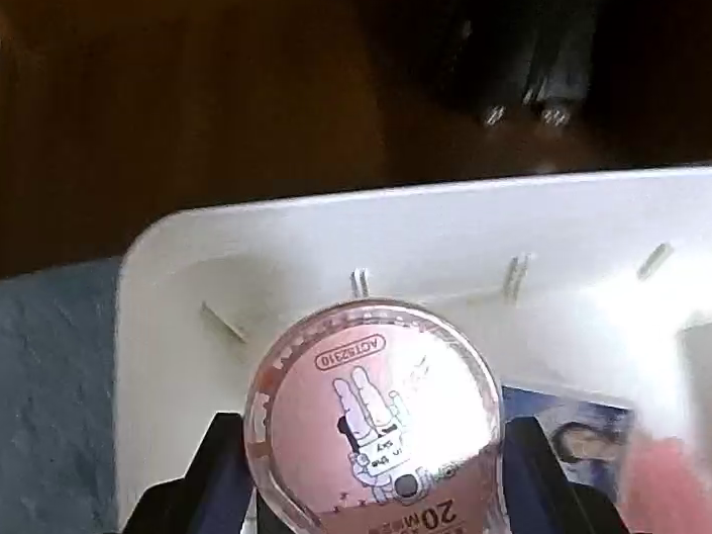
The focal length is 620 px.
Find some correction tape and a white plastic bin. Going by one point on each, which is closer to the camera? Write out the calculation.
Correction tape: at (372, 411), depth ≈ 9.7 cm
White plastic bin: at (635, 287), depth ≈ 23.6 cm
Compare the depths: 9.7 < 23.6
Closer to the camera: correction tape
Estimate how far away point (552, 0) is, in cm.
73.0
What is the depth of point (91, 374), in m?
0.239
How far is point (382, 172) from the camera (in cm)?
97.5
